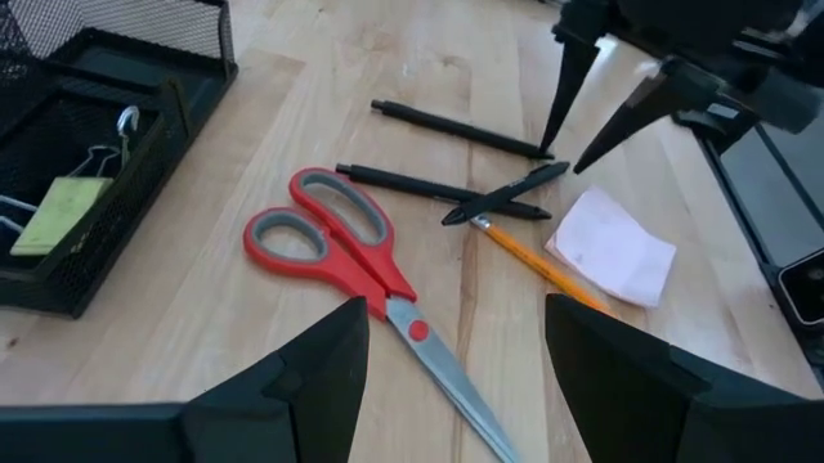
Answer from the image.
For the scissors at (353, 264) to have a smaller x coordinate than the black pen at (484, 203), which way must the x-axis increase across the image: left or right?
Right
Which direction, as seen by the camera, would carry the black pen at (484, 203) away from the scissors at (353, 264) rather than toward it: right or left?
Right
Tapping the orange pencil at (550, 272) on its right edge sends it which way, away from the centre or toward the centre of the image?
Toward the centre
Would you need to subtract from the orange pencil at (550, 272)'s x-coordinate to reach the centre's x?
Yes
